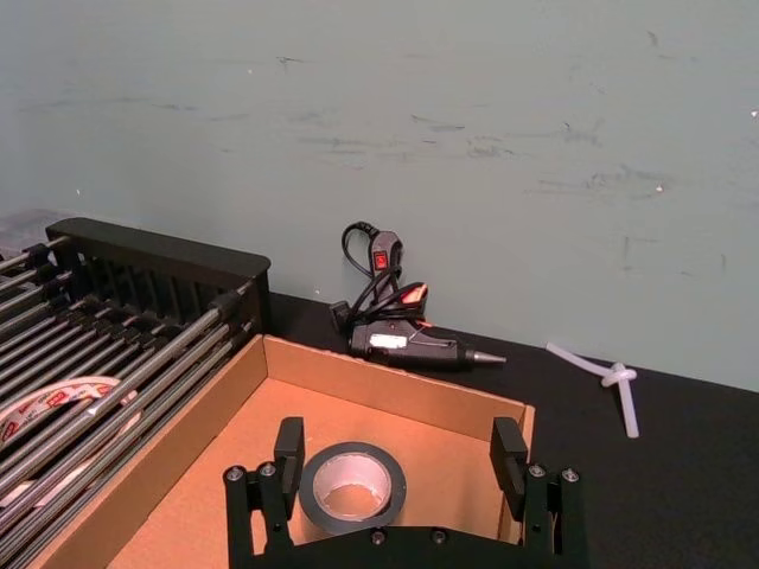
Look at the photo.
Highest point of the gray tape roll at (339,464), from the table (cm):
3.1
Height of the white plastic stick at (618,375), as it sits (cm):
2.2
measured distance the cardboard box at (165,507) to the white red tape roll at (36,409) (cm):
12.2
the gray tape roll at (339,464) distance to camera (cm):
27.5
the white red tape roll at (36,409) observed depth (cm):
30.9
